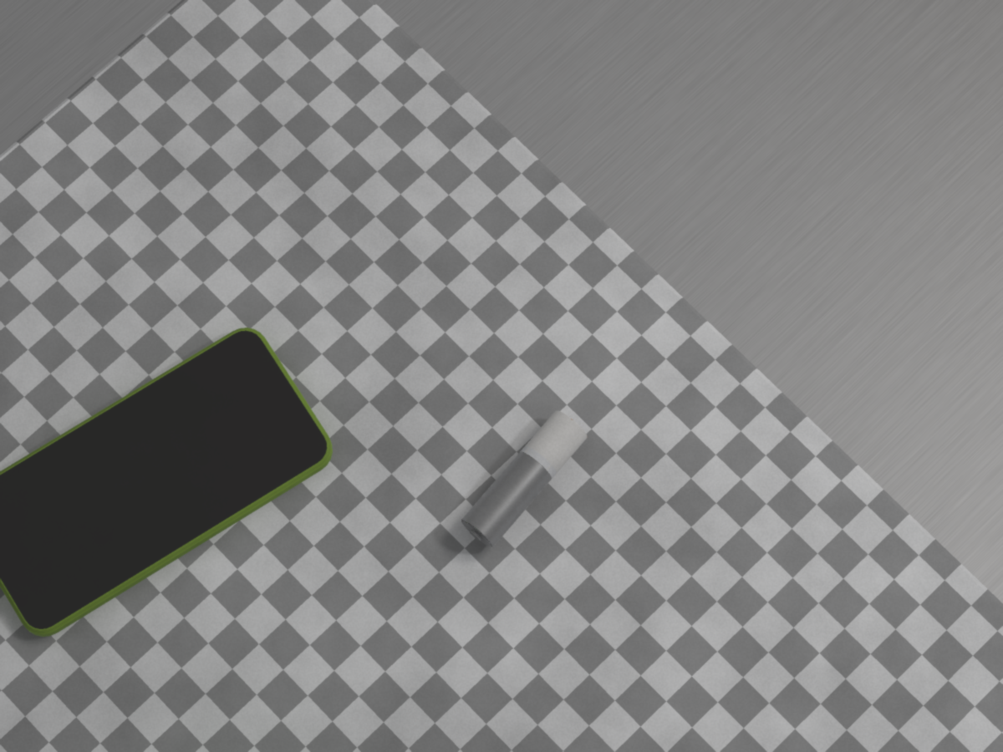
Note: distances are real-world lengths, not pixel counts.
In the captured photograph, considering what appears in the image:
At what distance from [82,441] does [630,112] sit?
1001 mm

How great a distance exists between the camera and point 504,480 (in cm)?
109.4

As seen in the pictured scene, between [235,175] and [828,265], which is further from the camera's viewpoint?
[828,265]

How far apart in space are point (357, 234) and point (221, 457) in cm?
12.2

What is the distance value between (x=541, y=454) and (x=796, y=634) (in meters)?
0.135

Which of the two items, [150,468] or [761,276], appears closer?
[150,468]

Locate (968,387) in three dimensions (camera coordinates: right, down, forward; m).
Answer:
(0.365, 0.009, 1.966)

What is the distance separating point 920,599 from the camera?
1094mm

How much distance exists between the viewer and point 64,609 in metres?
1.088

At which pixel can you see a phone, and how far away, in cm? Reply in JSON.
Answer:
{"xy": [152, 480], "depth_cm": 110.5}

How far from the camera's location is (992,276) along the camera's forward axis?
199.3 centimetres

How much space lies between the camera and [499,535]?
3.581 feet

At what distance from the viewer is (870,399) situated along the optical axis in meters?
1.964

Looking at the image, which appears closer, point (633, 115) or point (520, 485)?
point (520, 485)

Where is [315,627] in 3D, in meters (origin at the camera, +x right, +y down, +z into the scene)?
(-0.081, 0.109, 1.093)

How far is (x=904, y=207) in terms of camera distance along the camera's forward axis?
2011 mm

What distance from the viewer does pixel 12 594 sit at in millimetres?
1090

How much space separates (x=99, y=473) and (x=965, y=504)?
3.252ft
